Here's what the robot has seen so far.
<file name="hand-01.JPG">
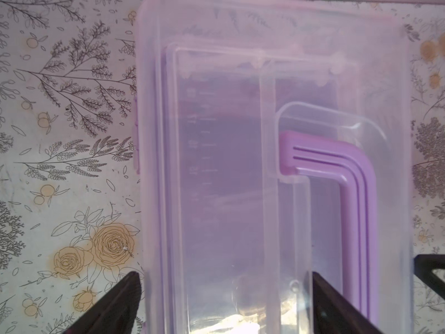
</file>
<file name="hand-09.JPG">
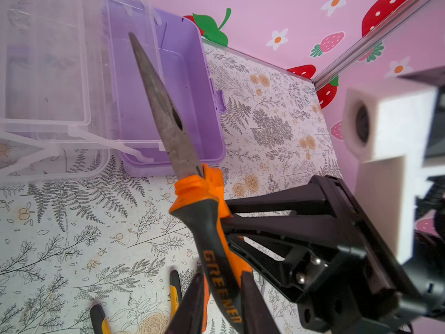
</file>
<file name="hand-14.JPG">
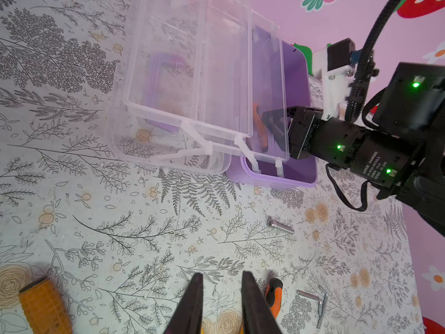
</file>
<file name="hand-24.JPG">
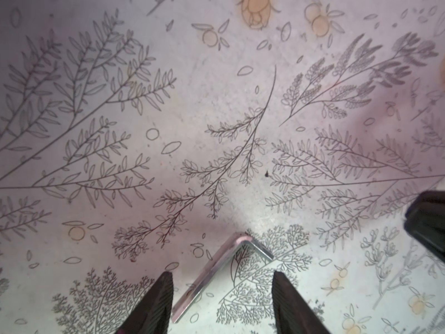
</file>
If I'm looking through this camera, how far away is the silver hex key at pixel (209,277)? Roughly 11.0 centimetres.
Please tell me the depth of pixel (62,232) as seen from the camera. 9.6 centimetres.
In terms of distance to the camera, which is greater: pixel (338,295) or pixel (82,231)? Pixel (338,295) is further away.
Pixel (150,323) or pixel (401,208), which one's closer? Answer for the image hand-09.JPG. Pixel (401,208), by the look of it.
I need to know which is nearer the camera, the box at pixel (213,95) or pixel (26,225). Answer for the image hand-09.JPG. Pixel (26,225) is closer.
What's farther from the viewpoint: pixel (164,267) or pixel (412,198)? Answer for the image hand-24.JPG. My answer is pixel (412,198).
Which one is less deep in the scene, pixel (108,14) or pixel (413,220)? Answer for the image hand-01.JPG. Pixel (108,14) is closest.
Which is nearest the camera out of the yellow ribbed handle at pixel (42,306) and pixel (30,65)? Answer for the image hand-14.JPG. It looks like the yellow ribbed handle at pixel (42,306) is nearer.
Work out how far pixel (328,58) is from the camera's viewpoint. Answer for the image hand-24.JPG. It's roughly 11.2 centimetres from the lens.
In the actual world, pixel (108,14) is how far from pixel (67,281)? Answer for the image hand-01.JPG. Close to 25.3 centimetres.
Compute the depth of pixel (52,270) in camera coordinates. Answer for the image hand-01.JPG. Looks like 17.9 centimetres.
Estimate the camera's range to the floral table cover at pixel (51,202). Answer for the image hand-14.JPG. Roughly 21.7 centimetres.
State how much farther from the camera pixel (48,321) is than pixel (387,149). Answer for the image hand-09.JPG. About 12.5 centimetres further away.
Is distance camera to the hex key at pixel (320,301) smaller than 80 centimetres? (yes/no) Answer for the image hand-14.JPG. yes
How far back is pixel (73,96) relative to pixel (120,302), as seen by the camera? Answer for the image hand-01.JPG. The gap is 11.4 centimetres.
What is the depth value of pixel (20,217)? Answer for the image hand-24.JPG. That's 9.2 centimetres.
